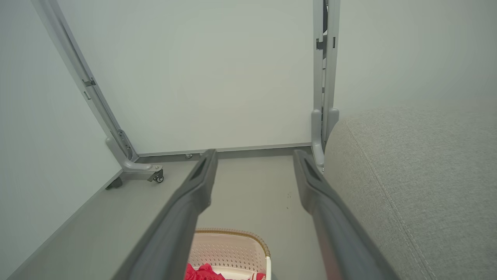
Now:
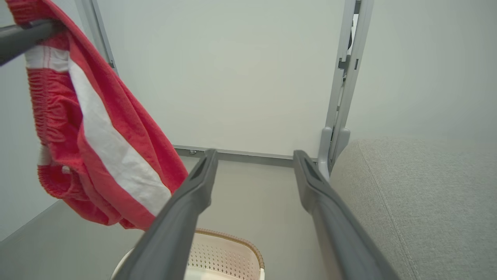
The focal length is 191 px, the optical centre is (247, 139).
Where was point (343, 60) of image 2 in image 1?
[320, 40]
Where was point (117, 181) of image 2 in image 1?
moved
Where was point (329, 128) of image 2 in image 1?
[318, 110]
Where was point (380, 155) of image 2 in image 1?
[367, 128]
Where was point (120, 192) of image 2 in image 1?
moved
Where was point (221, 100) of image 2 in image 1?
[207, 99]
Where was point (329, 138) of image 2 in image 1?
[319, 120]
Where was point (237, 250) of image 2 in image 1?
[242, 243]
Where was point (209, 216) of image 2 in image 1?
[212, 214]
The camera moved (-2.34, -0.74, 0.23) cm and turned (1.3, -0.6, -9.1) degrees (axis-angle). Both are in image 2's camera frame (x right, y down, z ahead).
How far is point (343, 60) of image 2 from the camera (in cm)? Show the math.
In image 1: (320, 40)
Lens distortion: small
Without the rotation = (320, 40) rotated by (-1.3, 0.6, 9.1) degrees = (336, 58)
Disparity in x = 336 − 343 = -7 px, too small to triangulate
Depth by eye ≈ 66.1 cm
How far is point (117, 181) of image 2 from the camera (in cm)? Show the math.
In image 1: it moved, so can't triangulate
Depth by eye ≈ 16.8 cm
